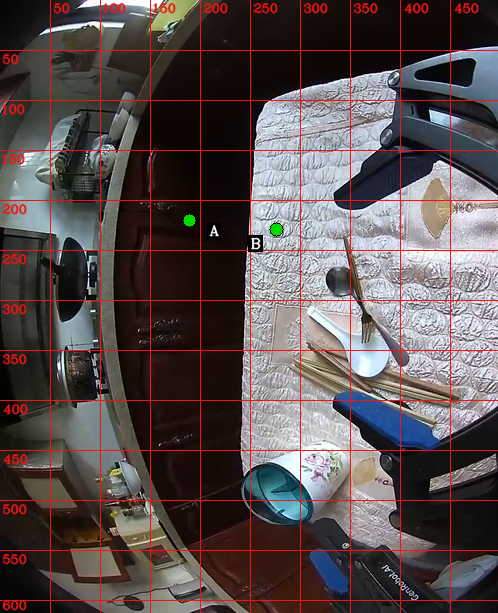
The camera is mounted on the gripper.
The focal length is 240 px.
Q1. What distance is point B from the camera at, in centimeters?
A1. about 35.6 cm

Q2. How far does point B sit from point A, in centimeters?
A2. about 53.8 cm

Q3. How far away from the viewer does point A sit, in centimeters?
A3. about 76.7 cm

